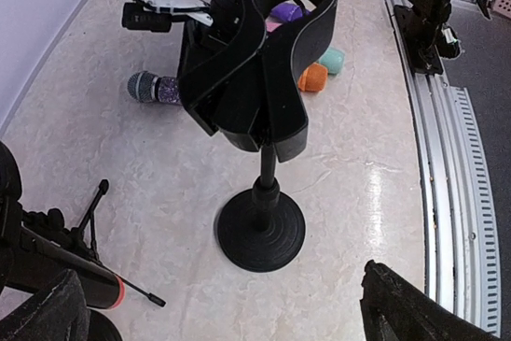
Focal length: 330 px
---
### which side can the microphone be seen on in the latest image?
left

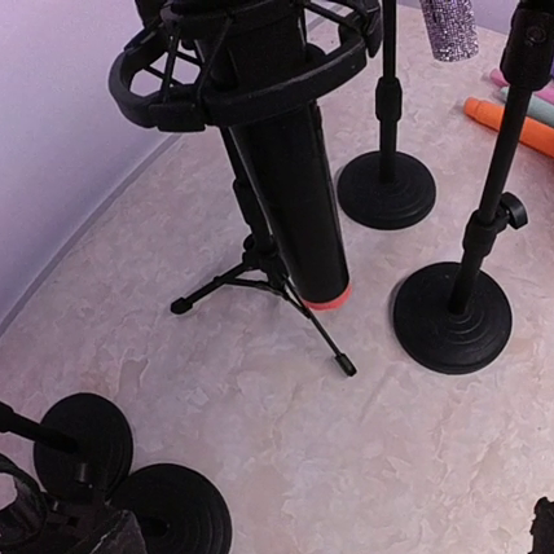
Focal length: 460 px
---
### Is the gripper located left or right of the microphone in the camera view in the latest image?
left

